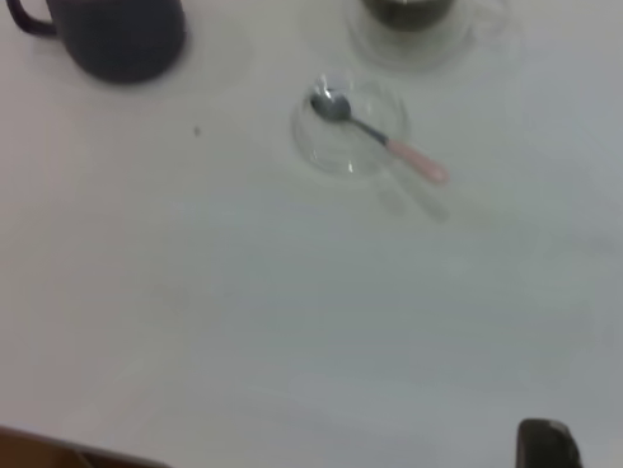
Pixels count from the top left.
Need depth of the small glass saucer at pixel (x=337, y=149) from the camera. The depth is 56.5 centimeters.
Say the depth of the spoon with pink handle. Around 57.9 centimeters.
